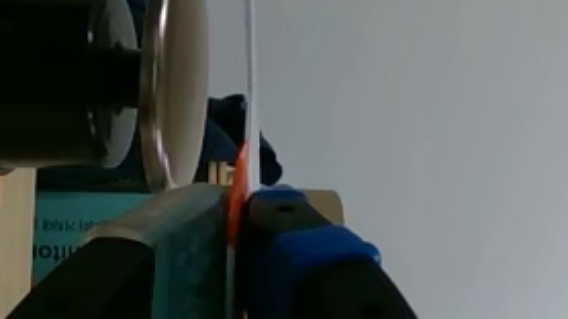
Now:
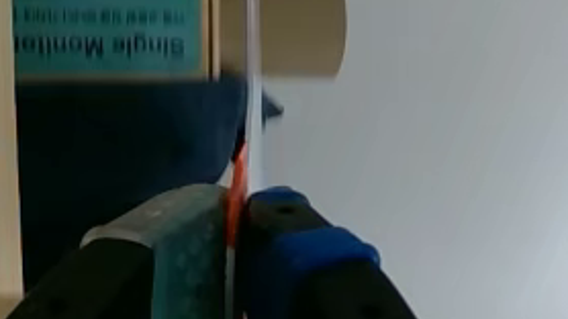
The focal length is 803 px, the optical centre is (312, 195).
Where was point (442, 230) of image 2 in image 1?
out of view
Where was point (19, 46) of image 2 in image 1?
[36, 254]
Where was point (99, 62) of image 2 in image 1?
hidden
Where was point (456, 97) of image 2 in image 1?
[452, 294]
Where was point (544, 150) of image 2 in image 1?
out of view
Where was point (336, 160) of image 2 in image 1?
out of view
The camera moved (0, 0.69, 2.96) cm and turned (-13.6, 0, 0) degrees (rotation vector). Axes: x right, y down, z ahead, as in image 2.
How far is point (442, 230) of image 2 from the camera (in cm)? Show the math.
Same point in image 1: out of view, so can't triangulate
Depth by eye ≈ 163.3 cm
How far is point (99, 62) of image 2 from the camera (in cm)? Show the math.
Same point in image 1: hidden, so can't triangulate
Depth by eye ≈ 55.6 cm
